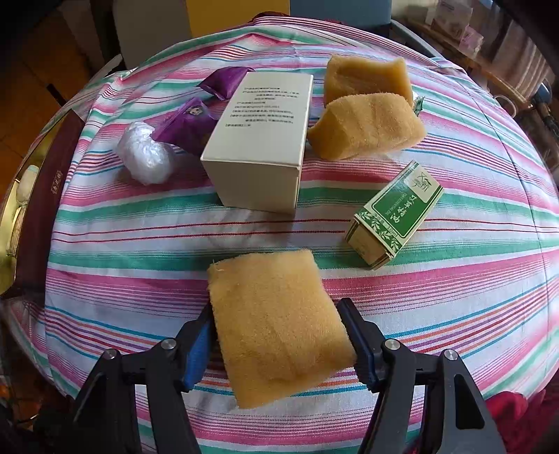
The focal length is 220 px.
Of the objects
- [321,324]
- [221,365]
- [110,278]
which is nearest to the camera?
[321,324]

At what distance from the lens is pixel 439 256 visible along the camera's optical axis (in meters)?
0.125

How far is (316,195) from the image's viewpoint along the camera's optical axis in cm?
14.4

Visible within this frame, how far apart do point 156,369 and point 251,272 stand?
62mm

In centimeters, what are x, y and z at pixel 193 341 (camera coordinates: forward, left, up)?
(7.5, 3.4, -3.9)

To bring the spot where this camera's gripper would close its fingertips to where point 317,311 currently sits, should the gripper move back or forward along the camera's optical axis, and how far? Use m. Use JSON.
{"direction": "back", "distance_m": 0.035}

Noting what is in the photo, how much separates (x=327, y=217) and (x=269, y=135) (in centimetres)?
6.5

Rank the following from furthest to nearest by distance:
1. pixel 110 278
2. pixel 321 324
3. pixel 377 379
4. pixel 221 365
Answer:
pixel 110 278, pixel 221 365, pixel 321 324, pixel 377 379

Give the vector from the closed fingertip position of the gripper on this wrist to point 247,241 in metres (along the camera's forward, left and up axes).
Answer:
(0.007, 0.021, 0.038)

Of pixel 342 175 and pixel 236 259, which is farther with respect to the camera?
pixel 342 175

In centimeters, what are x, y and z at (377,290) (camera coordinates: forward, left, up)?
(12.2, -6.2, -2.9)

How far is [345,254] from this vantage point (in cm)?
13.0

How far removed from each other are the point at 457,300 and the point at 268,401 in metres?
0.145

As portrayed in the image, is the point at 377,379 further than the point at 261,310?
No

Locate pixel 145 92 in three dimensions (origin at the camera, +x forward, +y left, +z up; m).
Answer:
(0.200, 0.186, 0.212)

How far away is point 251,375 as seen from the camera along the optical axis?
0.079 m

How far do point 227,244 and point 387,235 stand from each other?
0.317ft

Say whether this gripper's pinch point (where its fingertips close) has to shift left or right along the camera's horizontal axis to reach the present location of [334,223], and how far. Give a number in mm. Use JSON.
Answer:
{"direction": "right", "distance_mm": 36}

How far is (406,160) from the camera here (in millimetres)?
152

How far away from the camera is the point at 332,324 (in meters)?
0.089

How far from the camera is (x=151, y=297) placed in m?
0.128

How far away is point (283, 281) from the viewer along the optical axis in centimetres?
10.2

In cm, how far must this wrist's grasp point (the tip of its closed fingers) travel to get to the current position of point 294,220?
5.3

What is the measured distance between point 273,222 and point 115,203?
150 millimetres

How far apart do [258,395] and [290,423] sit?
52 mm

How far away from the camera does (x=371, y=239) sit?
0.348 feet

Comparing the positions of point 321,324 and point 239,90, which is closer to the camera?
point 321,324
